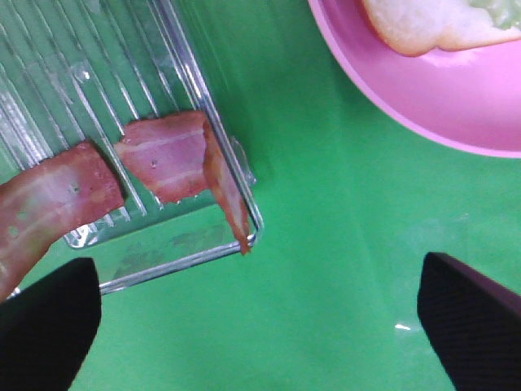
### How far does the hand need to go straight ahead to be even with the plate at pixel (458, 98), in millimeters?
98

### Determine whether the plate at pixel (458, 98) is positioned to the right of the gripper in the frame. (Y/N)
Y.

